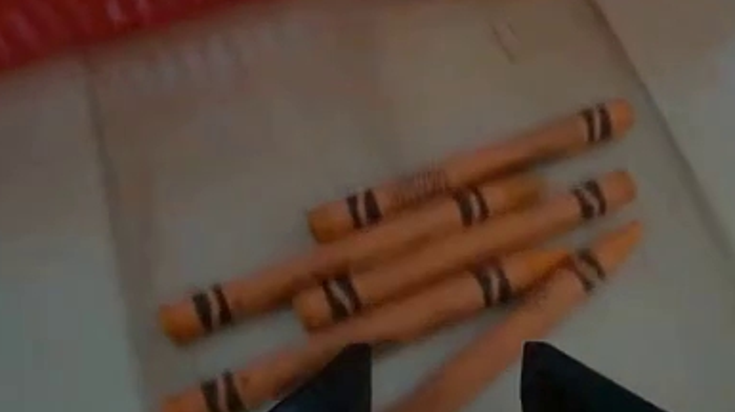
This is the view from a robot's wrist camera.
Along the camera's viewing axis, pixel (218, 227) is 14.5 cm out.
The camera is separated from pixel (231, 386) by 12.4 cm.
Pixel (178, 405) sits 12.3 cm from the camera.
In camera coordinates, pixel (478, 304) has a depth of 13.2 cm.
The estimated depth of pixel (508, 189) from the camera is 14.4 cm.
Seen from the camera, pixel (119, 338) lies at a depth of 13.3 cm.
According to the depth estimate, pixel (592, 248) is 13.6 cm from the camera.
